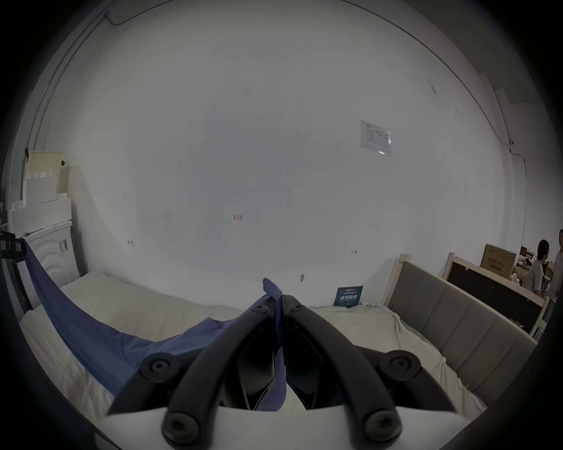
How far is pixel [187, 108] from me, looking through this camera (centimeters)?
60.8 centimeters.
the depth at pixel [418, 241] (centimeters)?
89.3 centimeters.
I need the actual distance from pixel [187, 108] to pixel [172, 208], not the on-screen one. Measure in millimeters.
508 millimeters.
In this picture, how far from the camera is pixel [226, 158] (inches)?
26.9 inches.
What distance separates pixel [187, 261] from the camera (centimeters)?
74.5 centimeters.
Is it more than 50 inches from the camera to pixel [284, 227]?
No.
